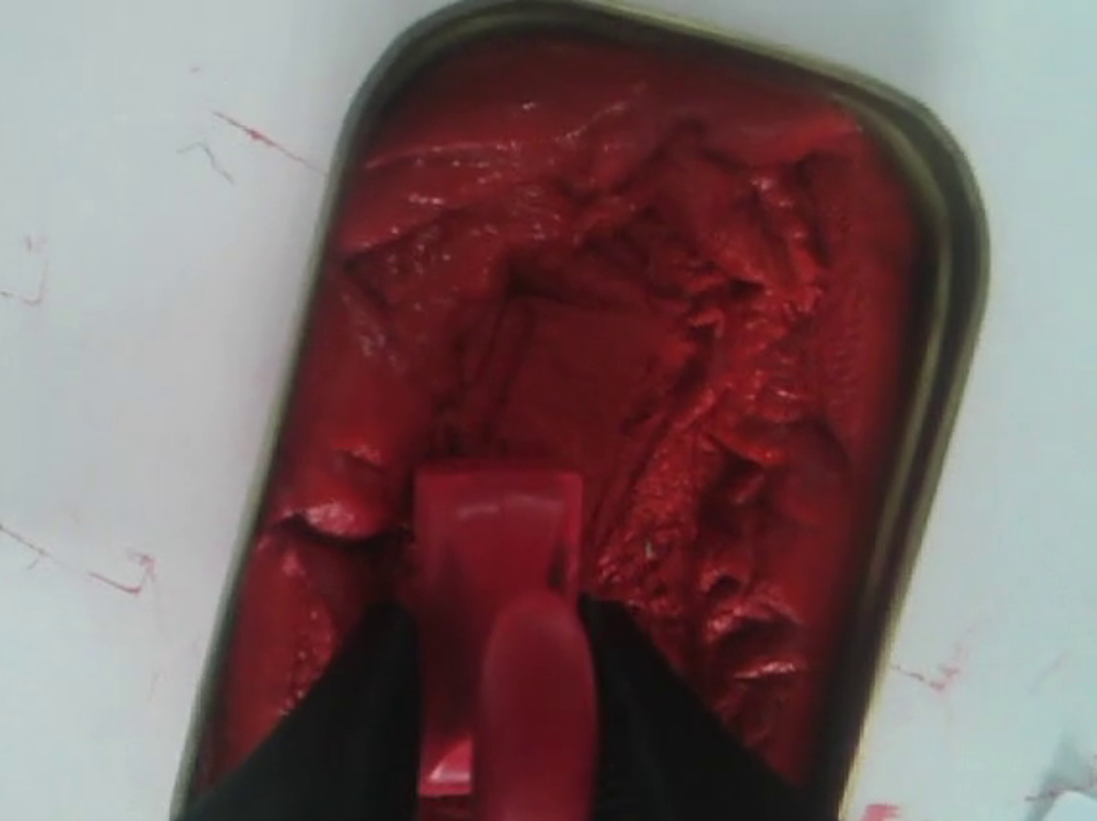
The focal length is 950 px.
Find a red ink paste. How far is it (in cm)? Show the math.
Pixel: (619, 264)
Edge pixels: (298, 385), (871, 505)
Size in the image = sqrt((871 - 298)**2 + (505 - 385)**2) = 585 px
Real size ~ 7.5 cm
Distance = focal length * real size / size in the image = 950 * 7.5 / 585 = 12.2 cm
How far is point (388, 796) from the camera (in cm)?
9.2
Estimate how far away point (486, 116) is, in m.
0.116
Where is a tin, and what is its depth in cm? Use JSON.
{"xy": [939, 184], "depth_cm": 12.3}
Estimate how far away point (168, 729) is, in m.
0.134
